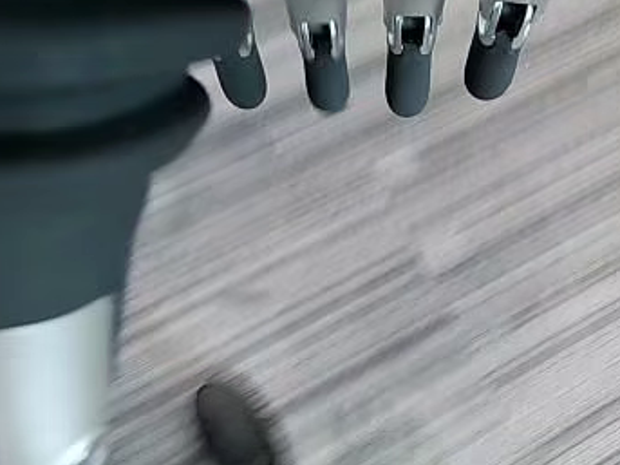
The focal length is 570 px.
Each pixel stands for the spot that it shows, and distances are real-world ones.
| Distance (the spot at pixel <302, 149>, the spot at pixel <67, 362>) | 50.9 cm |
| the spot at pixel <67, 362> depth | 8.2 cm |
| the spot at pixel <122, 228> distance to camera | 6.9 cm |
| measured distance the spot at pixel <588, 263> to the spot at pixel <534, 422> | 16.6 cm |
